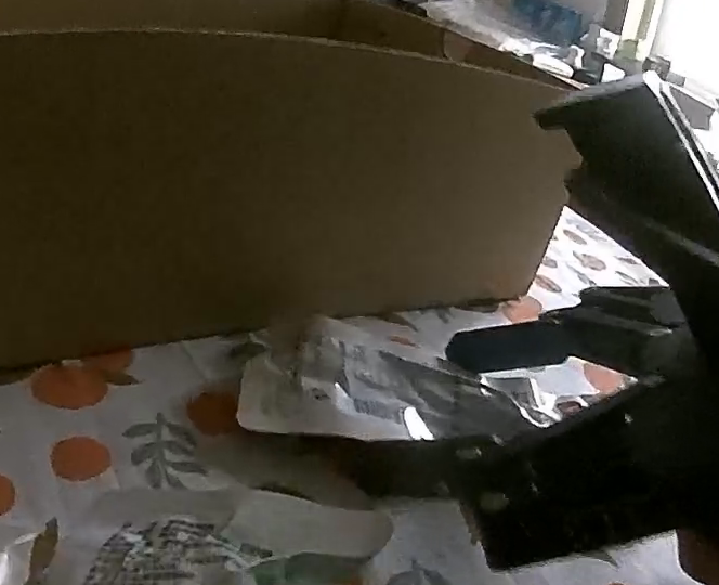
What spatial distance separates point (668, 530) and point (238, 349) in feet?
0.571

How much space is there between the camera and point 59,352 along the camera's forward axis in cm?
22.3

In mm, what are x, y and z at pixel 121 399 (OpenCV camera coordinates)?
(-82, 36, 218)

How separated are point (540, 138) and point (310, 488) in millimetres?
198

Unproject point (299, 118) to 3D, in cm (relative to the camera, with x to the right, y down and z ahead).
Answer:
(-1.8, -6.0, 22.5)

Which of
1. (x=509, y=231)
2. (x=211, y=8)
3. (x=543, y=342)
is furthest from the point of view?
(x=211, y=8)

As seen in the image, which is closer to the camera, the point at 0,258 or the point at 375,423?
the point at 0,258

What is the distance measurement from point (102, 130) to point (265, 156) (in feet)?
0.195

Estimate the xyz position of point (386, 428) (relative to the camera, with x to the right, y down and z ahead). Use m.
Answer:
(0.009, 0.045, 0.223)

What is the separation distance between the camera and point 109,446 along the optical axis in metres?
0.198

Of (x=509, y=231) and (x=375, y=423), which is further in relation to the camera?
(x=509, y=231)

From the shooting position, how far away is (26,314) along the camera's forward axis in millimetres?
206

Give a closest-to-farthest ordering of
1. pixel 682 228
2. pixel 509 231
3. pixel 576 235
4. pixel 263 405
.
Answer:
pixel 682 228 → pixel 263 405 → pixel 509 231 → pixel 576 235

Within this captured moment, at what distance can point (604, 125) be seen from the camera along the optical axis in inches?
5.79

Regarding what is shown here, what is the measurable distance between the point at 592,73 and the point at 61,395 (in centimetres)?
189.7

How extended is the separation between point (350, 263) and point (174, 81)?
116 millimetres

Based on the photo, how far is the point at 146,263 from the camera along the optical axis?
8.83 inches

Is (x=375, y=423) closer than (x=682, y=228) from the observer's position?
No

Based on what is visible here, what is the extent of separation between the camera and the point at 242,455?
0.695ft

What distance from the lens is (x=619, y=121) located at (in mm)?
145

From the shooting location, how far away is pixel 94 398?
21.6 cm

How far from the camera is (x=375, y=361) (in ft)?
0.801
